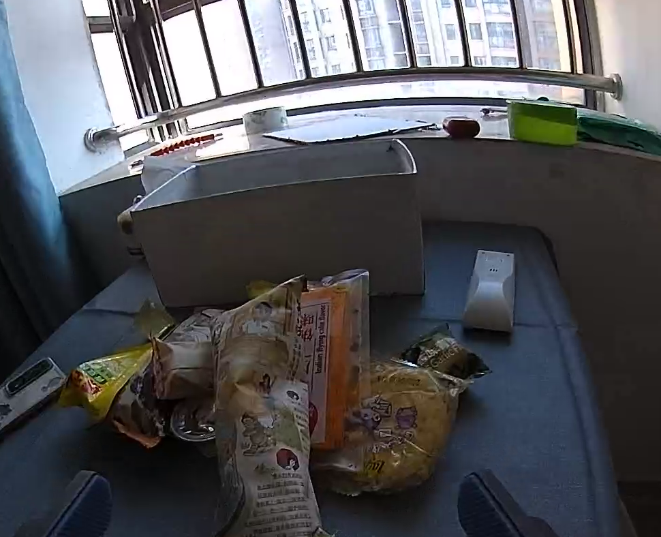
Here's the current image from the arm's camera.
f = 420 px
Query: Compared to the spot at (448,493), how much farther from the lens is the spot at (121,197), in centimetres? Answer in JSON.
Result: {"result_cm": 50.1}
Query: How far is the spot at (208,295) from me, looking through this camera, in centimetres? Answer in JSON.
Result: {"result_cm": 43.4}
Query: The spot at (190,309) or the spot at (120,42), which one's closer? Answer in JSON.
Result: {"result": "spot at (190,309)"}
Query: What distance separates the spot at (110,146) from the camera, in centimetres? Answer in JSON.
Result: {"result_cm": 97.5}
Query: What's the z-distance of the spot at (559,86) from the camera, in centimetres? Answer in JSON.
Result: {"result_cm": 87.6}
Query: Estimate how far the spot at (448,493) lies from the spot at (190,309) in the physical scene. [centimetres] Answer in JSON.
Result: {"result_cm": 33.0}
